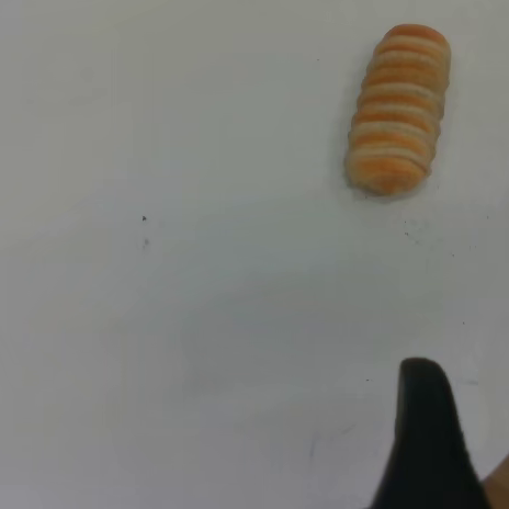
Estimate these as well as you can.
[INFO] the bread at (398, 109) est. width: 6 centimeters
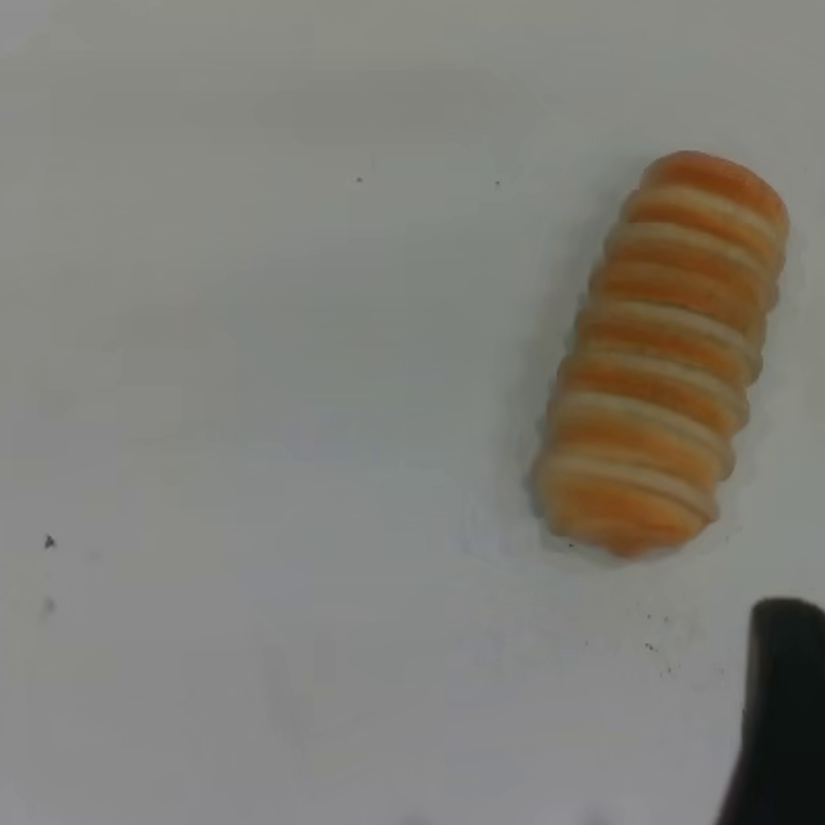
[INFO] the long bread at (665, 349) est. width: 6 centimeters
